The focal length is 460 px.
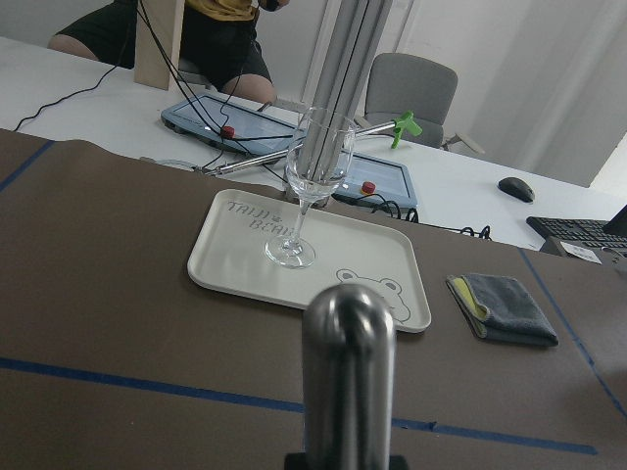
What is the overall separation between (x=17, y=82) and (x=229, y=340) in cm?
97.8

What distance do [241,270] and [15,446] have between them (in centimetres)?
28.7

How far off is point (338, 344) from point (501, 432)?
17.82 inches

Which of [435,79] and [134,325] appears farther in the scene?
[435,79]

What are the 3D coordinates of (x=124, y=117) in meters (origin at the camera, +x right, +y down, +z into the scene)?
(-0.442, -0.280, 1.064)

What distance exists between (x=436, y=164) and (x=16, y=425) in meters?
1.22

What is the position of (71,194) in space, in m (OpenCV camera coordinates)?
(-0.318, -0.057, 0.596)

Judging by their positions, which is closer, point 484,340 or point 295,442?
point 295,442

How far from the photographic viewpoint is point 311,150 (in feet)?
1.74

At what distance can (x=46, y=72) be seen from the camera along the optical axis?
1.16m

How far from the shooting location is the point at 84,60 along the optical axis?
129.1 cm

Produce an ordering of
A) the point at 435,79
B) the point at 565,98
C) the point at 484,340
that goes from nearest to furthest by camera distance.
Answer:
the point at 484,340 → the point at 435,79 → the point at 565,98

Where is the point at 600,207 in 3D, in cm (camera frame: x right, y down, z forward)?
(90.7, -9.7, 144.2)

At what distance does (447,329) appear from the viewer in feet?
1.91

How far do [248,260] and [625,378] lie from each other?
20.50 inches

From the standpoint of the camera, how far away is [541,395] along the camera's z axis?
0.53m

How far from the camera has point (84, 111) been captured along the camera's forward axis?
1.04 meters

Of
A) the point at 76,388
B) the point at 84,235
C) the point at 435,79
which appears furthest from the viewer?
the point at 435,79

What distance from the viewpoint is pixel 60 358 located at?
1.327 ft

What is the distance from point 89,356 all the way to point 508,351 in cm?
48.4

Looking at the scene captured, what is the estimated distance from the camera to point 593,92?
2.23 meters

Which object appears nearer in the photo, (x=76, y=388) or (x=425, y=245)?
(x=76, y=388)

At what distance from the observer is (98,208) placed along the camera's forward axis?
59.0 centimetres
